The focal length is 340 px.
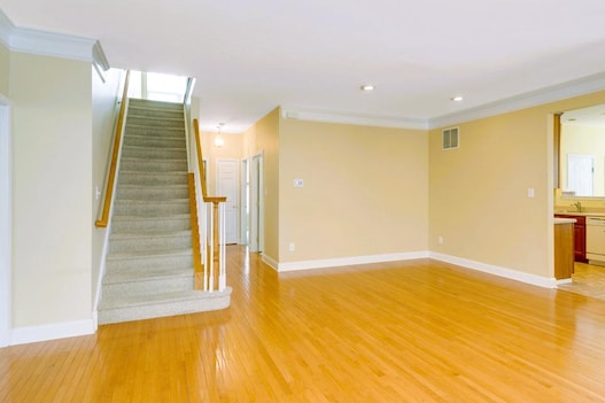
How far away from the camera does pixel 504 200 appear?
5.16m

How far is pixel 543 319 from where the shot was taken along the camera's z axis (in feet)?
11.3

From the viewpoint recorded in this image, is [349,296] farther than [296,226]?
No

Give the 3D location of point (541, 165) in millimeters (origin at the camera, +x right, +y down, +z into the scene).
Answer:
(3282, -493, 4611)

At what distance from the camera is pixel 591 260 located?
5.89m

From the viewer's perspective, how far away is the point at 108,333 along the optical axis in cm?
322

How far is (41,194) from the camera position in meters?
3.03

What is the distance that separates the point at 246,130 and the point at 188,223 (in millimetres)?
3571

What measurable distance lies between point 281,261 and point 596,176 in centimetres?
668

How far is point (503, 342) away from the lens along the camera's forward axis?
295 cm

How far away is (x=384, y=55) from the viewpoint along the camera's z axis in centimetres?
336

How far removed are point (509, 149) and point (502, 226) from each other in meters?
1.17

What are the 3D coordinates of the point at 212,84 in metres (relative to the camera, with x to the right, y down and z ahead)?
(-1.13, -1.50, 4.35)

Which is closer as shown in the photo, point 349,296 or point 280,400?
point 280,400

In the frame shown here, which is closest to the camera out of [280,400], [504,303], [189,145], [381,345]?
[280,400]

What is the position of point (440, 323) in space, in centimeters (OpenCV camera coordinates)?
(136, 119, 339)

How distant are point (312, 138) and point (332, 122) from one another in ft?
1.56

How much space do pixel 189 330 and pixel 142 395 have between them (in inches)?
40.2

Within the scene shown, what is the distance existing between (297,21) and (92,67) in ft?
6.39

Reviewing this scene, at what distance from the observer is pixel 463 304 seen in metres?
3.92

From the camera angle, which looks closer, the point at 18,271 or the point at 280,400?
the point at 280,400

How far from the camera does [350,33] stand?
2.88m

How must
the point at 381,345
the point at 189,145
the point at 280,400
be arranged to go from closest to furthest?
the point at 280,400
the point at 381,345
the point at 189,145
